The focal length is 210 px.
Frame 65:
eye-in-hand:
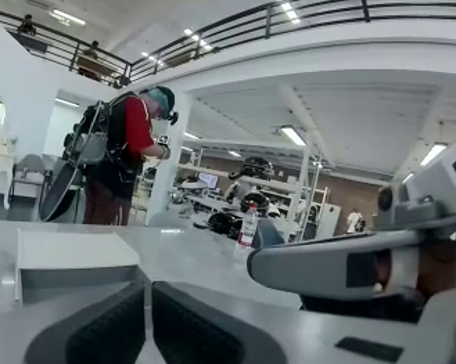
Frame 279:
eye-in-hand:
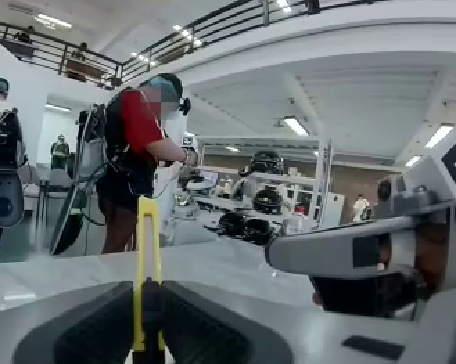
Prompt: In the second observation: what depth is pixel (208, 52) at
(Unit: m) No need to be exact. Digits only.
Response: 2.6

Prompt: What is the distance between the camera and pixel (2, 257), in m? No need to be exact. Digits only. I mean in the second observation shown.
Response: 1.1

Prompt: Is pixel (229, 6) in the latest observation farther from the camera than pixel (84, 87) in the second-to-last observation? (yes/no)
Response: no

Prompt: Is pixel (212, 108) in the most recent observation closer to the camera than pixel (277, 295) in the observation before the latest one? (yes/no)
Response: no

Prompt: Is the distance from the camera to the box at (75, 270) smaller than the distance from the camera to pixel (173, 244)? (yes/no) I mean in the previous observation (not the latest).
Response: yes

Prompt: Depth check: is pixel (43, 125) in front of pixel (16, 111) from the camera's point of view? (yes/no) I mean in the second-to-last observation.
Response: no

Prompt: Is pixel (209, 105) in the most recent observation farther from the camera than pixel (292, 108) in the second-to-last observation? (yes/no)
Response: yes

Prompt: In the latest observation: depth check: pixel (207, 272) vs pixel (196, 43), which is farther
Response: pixel (196, 43)

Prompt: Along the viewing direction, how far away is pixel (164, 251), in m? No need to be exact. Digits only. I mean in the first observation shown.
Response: 0.7

